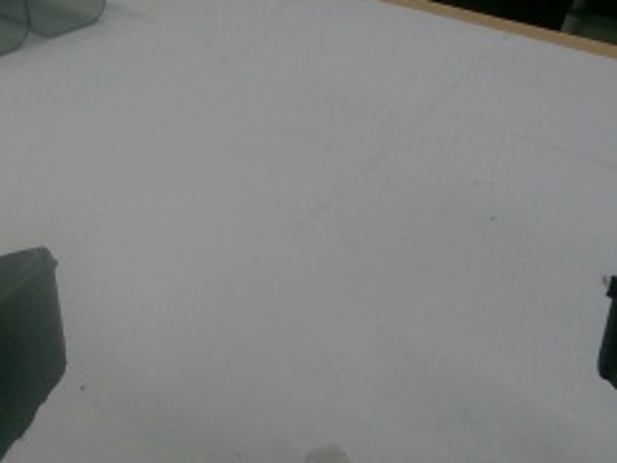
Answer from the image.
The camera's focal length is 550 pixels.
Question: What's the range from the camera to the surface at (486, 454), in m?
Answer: approx. 0.138 metres

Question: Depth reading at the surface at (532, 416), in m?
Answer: approx. 0.149 metres

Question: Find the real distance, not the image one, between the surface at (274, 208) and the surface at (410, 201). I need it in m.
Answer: approx. 0.056 metres

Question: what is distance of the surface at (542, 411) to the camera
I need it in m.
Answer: approx. 0.151 metres

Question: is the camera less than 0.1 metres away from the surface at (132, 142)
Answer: no

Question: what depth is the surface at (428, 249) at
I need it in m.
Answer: approx. 0.201 metres

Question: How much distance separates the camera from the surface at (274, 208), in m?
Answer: approx. 0.211 metres

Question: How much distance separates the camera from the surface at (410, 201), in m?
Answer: approx. 0.224 metres

